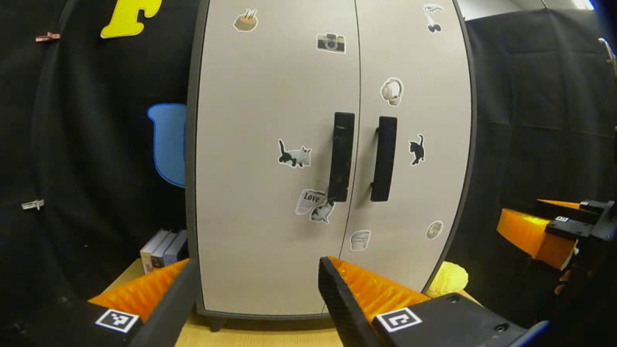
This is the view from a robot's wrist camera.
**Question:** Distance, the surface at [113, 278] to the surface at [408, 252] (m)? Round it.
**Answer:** About 1.08 m.

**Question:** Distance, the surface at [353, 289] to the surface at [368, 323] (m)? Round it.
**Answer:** About 0.03 m.

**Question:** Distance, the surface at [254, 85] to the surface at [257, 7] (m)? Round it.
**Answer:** About 0.16 m.

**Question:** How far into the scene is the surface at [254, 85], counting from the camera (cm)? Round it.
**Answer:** About 34 cm.

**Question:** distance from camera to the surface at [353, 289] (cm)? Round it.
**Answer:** About 12 cm.

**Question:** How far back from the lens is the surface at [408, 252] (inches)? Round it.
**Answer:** About 18 in.

